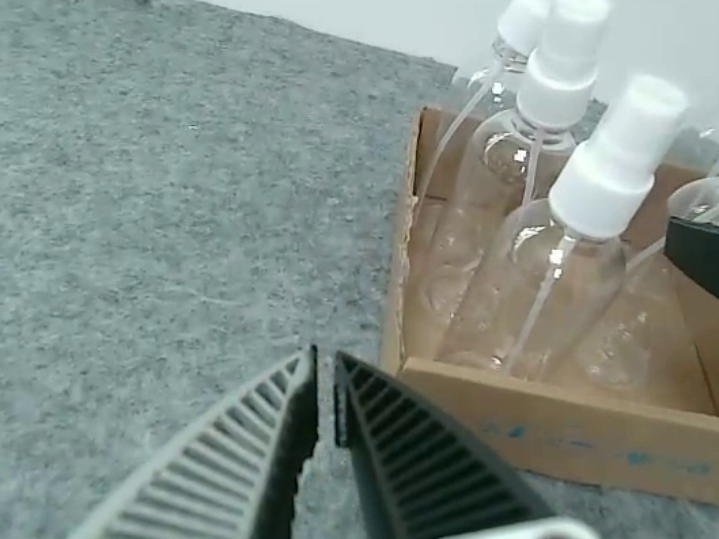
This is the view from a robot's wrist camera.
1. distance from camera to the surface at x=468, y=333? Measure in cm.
Somewhere near 22.0 cm.
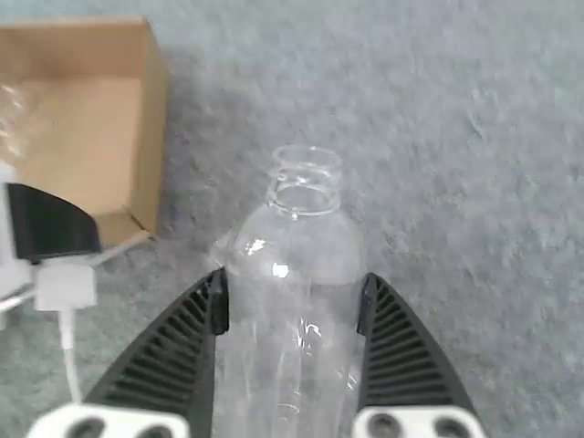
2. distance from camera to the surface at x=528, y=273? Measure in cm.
Somewhere near 28.9 cm.
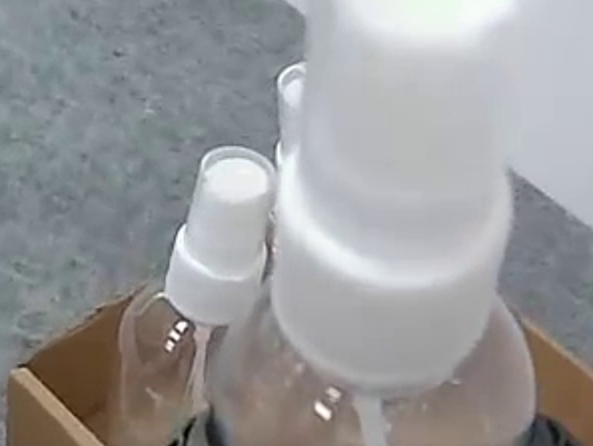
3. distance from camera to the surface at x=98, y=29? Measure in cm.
Somewhere near 48.7 cm.
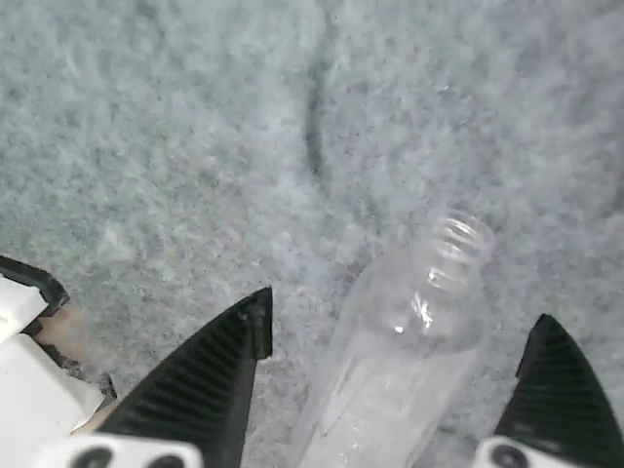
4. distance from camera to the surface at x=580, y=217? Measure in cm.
Somewhere near 13.3 cm.
